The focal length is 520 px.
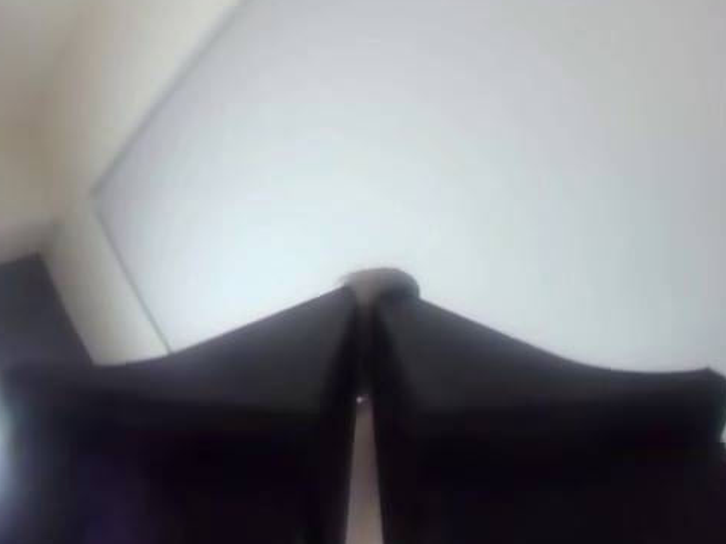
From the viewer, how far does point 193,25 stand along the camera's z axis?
100.1cm

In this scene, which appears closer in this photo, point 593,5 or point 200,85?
point 593,5

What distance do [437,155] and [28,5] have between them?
1130 millimetres

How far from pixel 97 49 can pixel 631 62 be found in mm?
1296

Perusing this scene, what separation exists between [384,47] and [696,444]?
2.805ft

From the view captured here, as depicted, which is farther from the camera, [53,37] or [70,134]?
[70,134]

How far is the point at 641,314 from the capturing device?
0.743m

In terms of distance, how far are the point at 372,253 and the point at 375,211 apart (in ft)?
0.266

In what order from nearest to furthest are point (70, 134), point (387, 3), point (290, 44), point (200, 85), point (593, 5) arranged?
point (593, 5)
point (387, 3)
point (290, 44)
point (200, 85)
point (70, 134)

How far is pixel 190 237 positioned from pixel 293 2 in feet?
2.010

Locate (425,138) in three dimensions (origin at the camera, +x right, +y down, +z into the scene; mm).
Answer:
(101, -215, 823)

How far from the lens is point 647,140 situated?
2.144 ft

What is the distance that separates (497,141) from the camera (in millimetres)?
767

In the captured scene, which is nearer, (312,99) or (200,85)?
(312,99)

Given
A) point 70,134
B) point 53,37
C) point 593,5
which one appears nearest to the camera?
point 593,5

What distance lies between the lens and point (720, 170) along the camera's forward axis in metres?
0.613

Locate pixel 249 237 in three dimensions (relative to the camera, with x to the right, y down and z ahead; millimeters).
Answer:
(-243, -70, 1101)

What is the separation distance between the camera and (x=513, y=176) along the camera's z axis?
2.536ft

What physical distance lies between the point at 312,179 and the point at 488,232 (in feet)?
1.135

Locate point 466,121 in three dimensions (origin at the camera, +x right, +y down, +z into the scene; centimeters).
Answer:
(16.2, -23.2, 78.1)

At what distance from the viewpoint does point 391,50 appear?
0.798 m

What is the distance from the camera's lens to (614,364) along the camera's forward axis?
790 millimetres

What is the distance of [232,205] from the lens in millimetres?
1099
